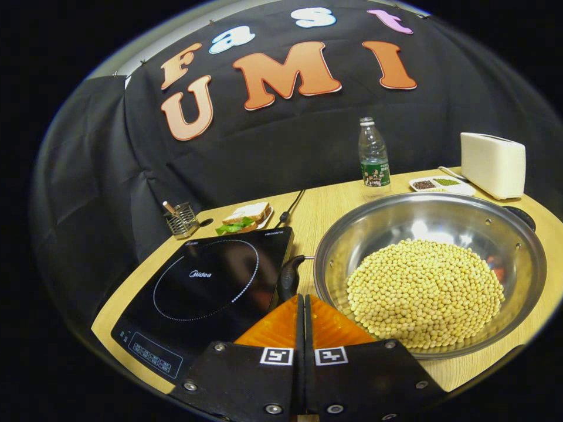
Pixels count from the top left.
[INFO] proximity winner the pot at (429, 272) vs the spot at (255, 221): the pot at (429, 272)
